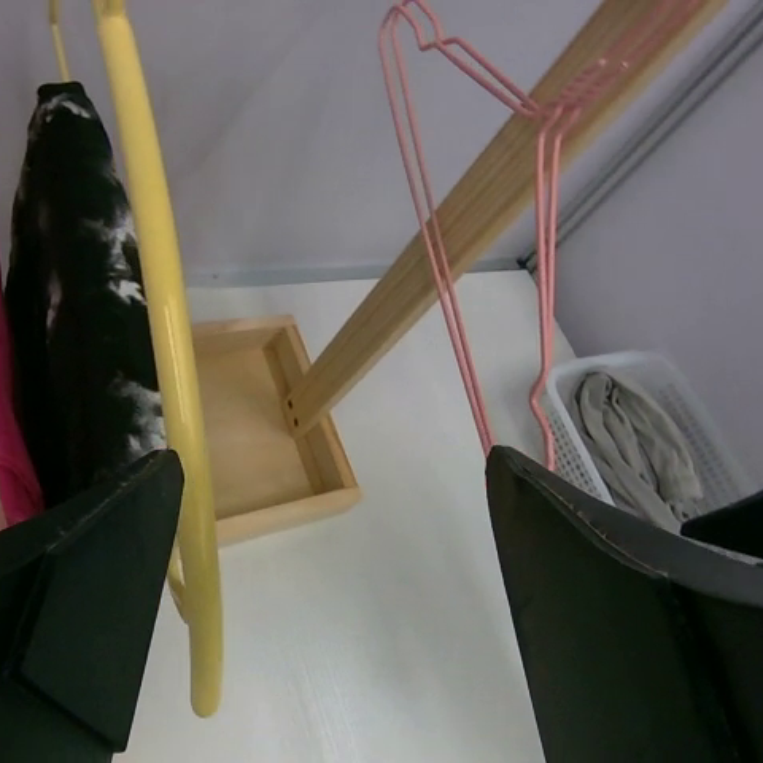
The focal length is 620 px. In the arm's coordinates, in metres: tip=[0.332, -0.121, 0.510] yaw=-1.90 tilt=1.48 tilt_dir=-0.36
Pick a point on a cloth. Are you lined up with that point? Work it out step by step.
Cloth: pixel (73, 290)
Going straight down, the gripper lands at: (128, 706)
Gap right in the picture ≈ -0.082 m
Gap up in the picture ≈ 0.114 m
Picture right, in the arm's axes = (cos(yaw), sin(yaw)) = (cos(-1.90), sin(-1.90)) = (-0.323, -0.946)
Picture up, in the arm's axes = (-sin(yaw), cos(yaw)) = (0.946, -0.323)
Move = gap right × picture right + gap up × picture up = -0.082 × (-0.323, -0.946) + 0.114 × (0.946, -0.323) = (0.134, 0.041) m
Target = tip + move = (0.332, -0.121) + (0.134, 0.041) = (0.466, -0.080) m
Distance to move = √(0.134² + 0.041²) = 0.140 m
Lined up (within 0.02 m)? 0.140 ≥ 0.02, so no
